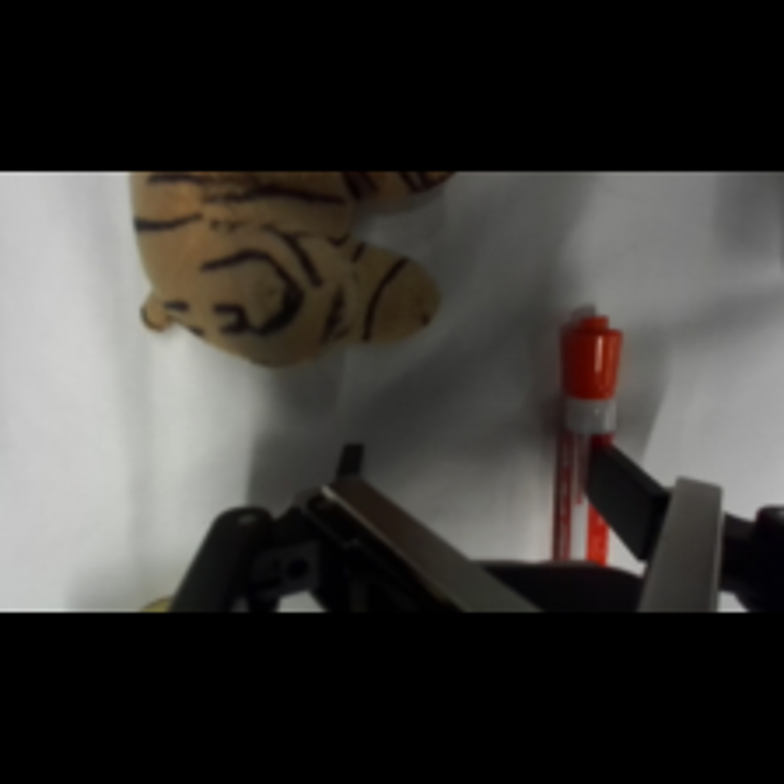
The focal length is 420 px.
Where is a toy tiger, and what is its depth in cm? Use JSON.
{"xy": [281, 264], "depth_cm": 7.9}
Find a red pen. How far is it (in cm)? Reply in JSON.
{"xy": [582, 428], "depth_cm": 15.9}
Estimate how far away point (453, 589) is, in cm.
7.5
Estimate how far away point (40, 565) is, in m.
0.17
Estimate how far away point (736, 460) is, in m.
0.17
